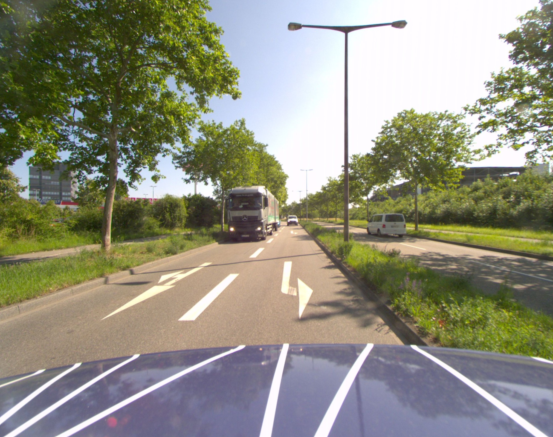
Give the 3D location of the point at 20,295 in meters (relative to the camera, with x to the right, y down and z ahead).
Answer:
(-4.96, 1.50, 5.04)

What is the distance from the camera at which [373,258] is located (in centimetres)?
842

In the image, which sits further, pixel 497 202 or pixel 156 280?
pixel 497 202

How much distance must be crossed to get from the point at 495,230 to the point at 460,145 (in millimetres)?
8569

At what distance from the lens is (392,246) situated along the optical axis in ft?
46.3

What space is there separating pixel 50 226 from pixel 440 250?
2139 cm

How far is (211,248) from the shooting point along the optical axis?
46.2 ft

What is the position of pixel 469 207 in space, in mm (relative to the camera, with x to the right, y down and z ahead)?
(24446, -1359, 30483)

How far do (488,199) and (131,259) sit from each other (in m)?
40.8

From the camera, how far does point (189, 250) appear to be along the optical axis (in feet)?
39.5

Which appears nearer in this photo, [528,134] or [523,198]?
[528,134]

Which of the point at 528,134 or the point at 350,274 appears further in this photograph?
the point at 528,134

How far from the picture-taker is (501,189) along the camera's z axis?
3141cm

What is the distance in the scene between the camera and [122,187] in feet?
37.4

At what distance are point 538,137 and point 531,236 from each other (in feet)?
31.4

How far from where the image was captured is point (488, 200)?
1251 inches

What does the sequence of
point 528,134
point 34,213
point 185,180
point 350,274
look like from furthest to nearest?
point 185,180 → point 34,213 → point 528,134 → point 350,274

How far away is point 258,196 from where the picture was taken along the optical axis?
16.8 metres

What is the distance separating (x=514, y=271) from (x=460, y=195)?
37.8m

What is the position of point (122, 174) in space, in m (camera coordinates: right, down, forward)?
(-6.87, -1.99, 11.45)

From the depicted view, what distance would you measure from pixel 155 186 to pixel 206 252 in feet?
13.2

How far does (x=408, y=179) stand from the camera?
23.6 meters

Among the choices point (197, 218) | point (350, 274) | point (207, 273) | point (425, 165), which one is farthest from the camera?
point (197, 218)
